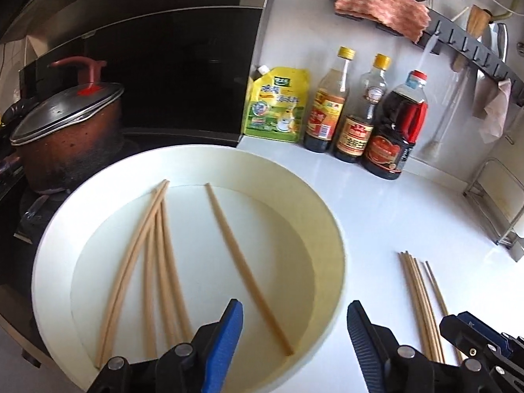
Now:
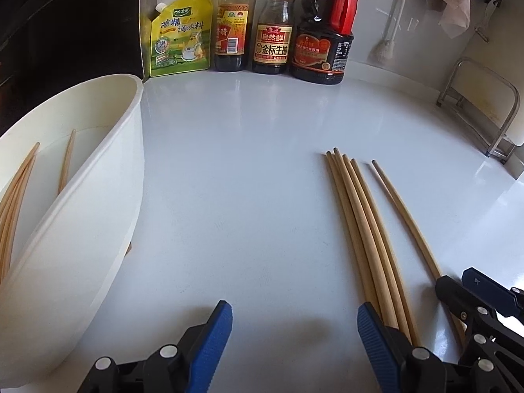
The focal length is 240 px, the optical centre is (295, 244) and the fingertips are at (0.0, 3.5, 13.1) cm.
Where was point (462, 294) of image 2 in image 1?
[471, 333]
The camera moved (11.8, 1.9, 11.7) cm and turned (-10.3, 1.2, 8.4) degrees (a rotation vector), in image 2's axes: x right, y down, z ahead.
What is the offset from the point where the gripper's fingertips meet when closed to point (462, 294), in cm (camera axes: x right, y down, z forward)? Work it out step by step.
Match in image 1: (471, 333)
Lens distortion: too large to triangulate
Depth ≈ 12.5 cm
Right of the camera ≈ 10.8 cm
Down from the camera ≈ 3.2 cm
Offset = (right, down, depth) − fingertips = (10.8, 3.2, 12.5) − (0.0, 3.5, 13.1) = (10.8, -0.3, -0.6) cm
Between the fingers? no
